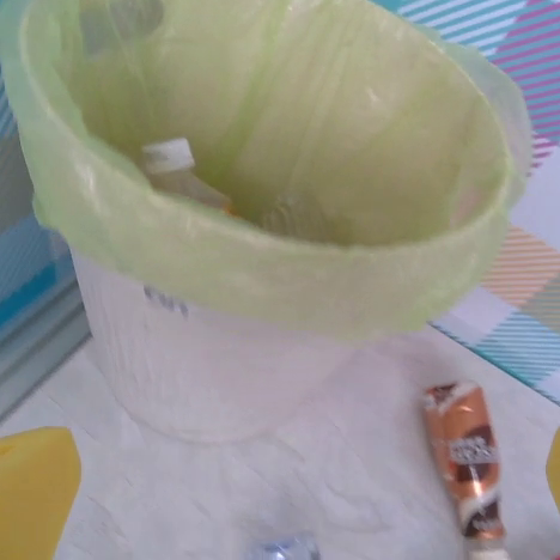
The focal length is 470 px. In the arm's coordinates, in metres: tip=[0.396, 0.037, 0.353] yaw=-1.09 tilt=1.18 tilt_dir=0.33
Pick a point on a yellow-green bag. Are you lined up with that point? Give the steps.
Yellow-green bag: at (300, 90)
Going straight down, the gripper lands: below the image
Offset right in the image ≈ 0.030 m
Offset up in the image ≈ 0.334 m
Image right, in the arm's axes = (cos(yaw), sin(yaw)) = (cos(-1.09), sin(-1.09)) = (0.462, -0.887)
Image up, in the arm's axes = (-sin(yaw), cos(yaw)) = (0.887, 0.462)
Move = offset right × image right + offset up × image up = 0.030 × (0.462, -0.887) + 0.334 × (0.887, 0.462) = (0.310, 0.128) m
New position = tip + move = (0.396, 0.037) + (0.310, 0.128) = (0.706, 0.165) m
Length of the move = √(0.310² + 0.128²) = 0.335 m
Lined up (within 0.02 m)? 0.335 ≥ 0.02, so no
